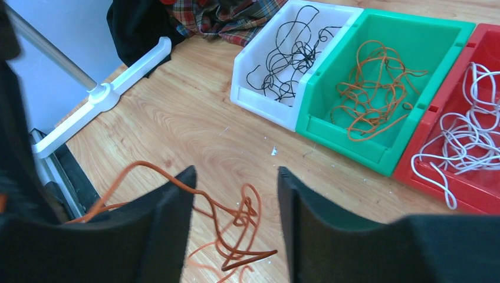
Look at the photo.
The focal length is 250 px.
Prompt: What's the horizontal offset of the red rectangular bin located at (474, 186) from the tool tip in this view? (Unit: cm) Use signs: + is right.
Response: 20.6

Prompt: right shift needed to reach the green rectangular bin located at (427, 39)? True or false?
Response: True

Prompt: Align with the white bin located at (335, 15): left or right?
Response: right

